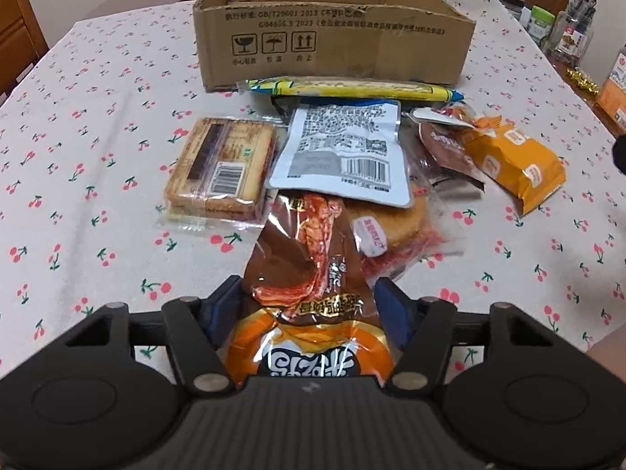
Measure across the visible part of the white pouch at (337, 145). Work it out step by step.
Real span ≈ 7.4 cm
Edge pixels: (288, 137), (404, 156)
Apparent span = √((404 - 288)² + (156 - 137)²) = 118 px
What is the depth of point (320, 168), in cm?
18.0
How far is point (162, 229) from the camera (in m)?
0.187
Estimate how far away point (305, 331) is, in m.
0.135
